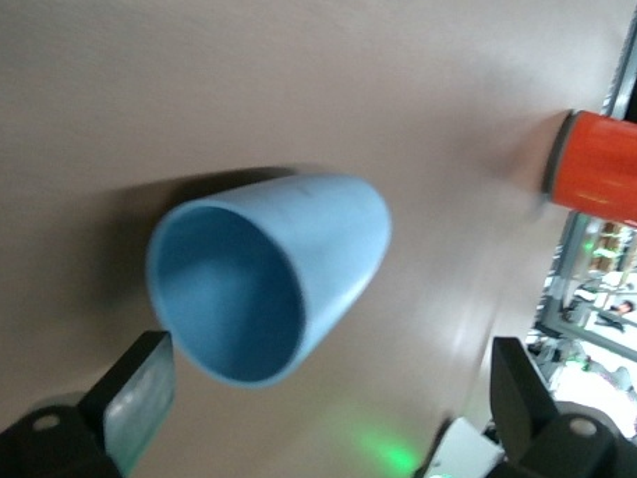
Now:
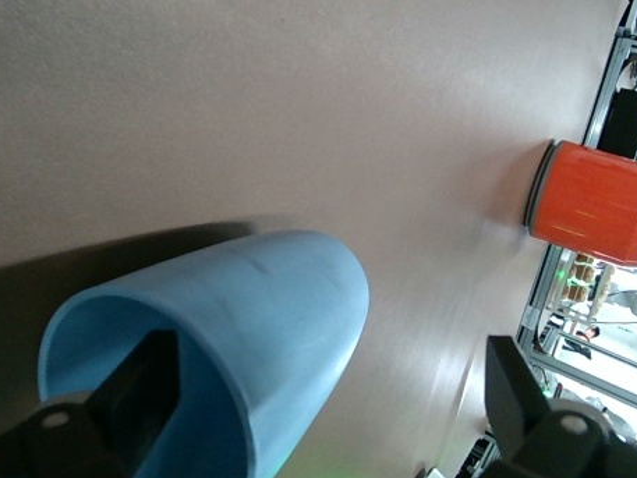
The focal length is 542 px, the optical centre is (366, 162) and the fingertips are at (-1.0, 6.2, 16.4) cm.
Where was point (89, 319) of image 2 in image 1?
[192, 224]
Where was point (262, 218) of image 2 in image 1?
[304, 165]
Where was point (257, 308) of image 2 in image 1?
[305, 221]
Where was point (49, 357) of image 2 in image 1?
[159, 255]
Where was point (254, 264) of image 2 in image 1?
[303, 191]
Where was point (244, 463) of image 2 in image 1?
[297, 324]
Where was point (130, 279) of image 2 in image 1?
[215, 196]
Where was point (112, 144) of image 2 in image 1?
[189, 101]
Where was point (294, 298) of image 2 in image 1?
[333, 215]
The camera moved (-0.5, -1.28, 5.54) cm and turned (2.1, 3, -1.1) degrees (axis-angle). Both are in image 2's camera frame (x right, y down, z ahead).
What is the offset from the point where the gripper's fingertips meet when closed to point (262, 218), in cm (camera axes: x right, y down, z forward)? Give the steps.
Same point in image 1: (304, 165)
Lens distortion: small
Without the rotation = (304, 165) rotated by (-2.1, -3, 1.1) degrees = (275, 184)
Shift in y = 184 - 218 = -34 px
Pixels from centre = 184 - 162 = 22 px
Depth = (focal length * move down - pixels from centre * move ahead) / shift = (542 * (-1.28) - 22 * 5.54) / (-34) = (-693.76 - 121.88) / (-34) = -815.64 / (-34) = 24.0 cm
Right of the camera = (x - centre x) * depth / focal length = (262 - 366) * 24.0 / 542 = -4.6 cm
Down from the camera = (y - centre y) * depth / focal length = (218 - 162) * 24.0 / 542 = 2.5 cm
From the fingertips = (right, down, depth) - fingertips = (-4.6, 2.5, 24.0) - (-1.0, 6.2, 16.4) = (-3.6, -3.7, 7.6) cm
Between the fingers? no
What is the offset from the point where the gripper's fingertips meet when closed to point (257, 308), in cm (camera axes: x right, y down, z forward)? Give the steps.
Same point in image 1: (305, 221)
Lens distortion: small
Without the rotation = (305, 221) rotated by (-2.1, -3, 1.1) degrees = (274, 240)
Shift in y = 240 - 308 = -68 px
Pixels from centre = 240 - 162 = 78 px
Depth = (focal length * move down - pixels from centre * move ahead) / shift = (542 * (-1.28) - 78 * 5.54) / (-68) = (-693.76 - 432.12) / (-68) = -1125.88 / (-68) = 16.6 cm
Right of the camera = (x - centre x) * depth / focal length = (257 - 366) * 16.6 / 542 = -3.3 cm
Down from the camera = (y - centre y) * depth / focal length = (308 - 162) * 16.6 / 542 = 4.5 cm
From the fingertips = (right, down, depth) - fingertips = (-3.3, 4.5, 16.6) - (-1.0, 6.2, 16.4) = (-2.3, -1.7, 0.2) cm
Between the fingers? maybe
